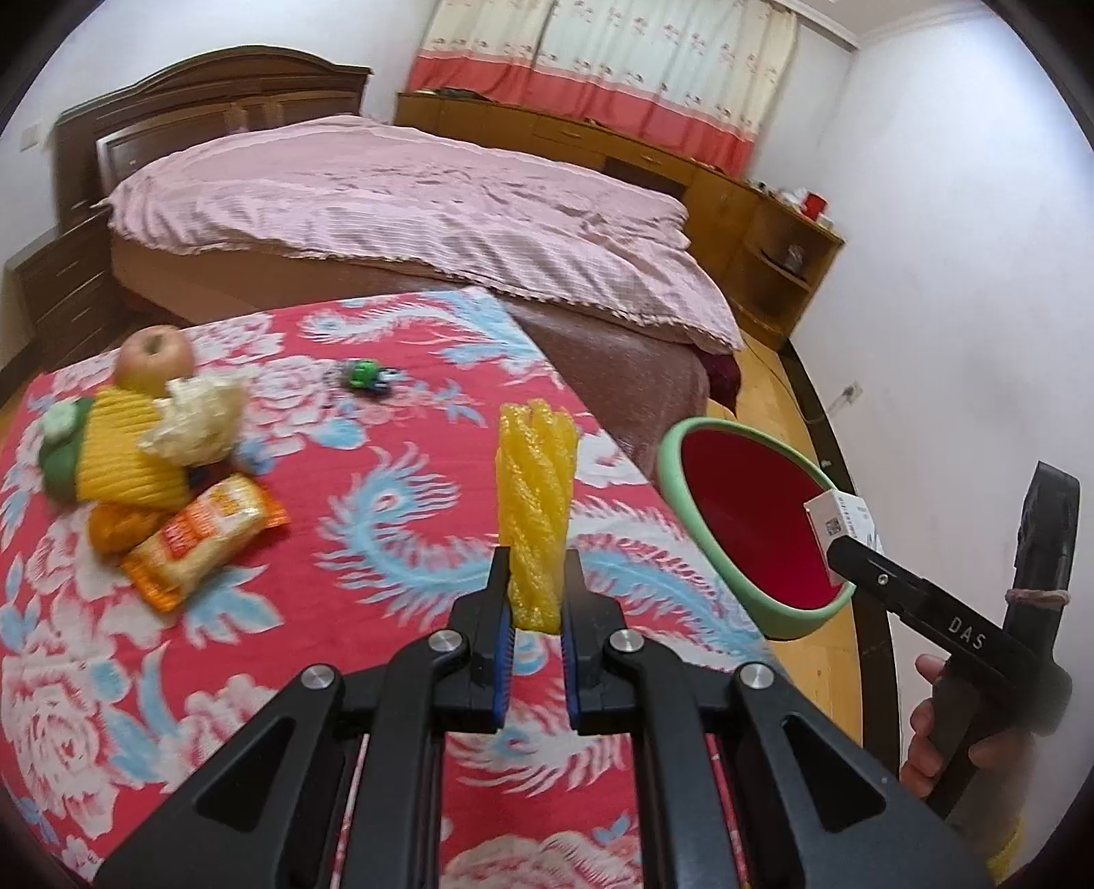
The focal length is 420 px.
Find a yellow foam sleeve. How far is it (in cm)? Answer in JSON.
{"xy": [537, 440], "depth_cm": 12.3}
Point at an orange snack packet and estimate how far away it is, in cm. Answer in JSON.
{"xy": [225, 517], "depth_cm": 17.1}
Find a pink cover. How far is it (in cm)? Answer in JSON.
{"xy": [579, 211], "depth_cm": 96.0}
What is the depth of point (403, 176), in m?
1.058
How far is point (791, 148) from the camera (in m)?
2.038
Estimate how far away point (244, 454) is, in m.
0.191
